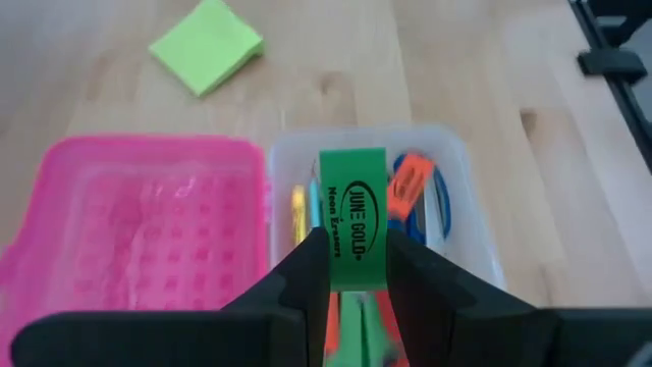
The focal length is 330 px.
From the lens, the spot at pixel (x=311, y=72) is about 29 centimeters away.
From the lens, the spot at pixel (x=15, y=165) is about 25 centimeters away.
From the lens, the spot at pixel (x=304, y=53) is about 30 centimeters away.
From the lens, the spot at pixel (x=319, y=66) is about 29 centimeters away.
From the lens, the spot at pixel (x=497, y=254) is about 23 centimeters away.
